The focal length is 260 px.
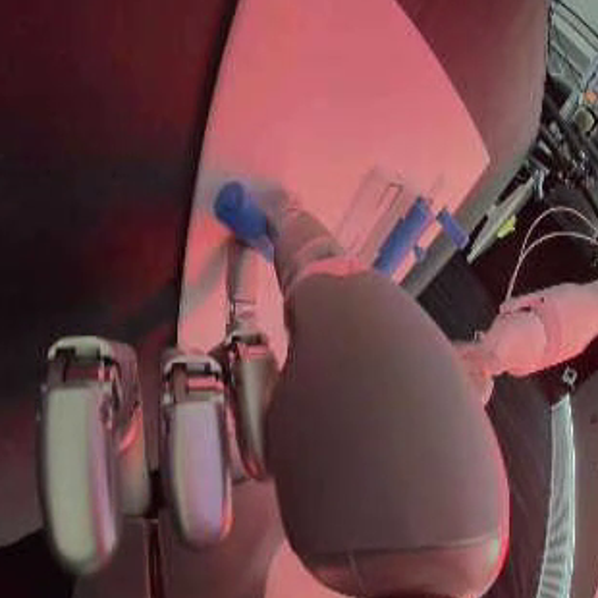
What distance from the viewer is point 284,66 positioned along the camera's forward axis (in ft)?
0.264

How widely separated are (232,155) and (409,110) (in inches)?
4.46

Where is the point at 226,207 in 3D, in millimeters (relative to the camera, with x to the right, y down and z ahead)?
(-29, -30, 102)

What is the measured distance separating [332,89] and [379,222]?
0.098 metres

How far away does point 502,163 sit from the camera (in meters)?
0.371

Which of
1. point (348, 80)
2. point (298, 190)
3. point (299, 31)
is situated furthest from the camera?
point (298, 190)

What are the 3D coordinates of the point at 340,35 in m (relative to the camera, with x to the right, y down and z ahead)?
(0.017, -0.083, 0.083)

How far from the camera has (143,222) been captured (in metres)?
0.088

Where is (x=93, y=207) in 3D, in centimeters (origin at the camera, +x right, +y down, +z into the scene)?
(-7.0, -2.6, 7.0)

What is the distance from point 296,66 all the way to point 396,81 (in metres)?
0.065

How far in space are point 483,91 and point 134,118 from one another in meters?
0.253

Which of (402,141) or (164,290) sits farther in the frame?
(402,141)

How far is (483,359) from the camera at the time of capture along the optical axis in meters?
0.368

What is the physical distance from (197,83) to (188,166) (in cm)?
2.5

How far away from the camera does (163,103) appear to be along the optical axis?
0.066 m

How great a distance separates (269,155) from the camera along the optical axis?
0.104m

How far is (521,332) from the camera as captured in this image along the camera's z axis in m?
0.333

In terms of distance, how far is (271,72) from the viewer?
79mm

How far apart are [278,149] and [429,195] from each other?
0.197 meters

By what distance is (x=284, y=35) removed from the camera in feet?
0.237

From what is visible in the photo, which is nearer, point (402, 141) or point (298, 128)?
point (298, 128)

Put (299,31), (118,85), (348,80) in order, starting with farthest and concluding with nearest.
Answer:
(348,80)
(299,31)
(118,85)

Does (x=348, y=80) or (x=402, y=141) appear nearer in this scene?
(x=348, y=80)
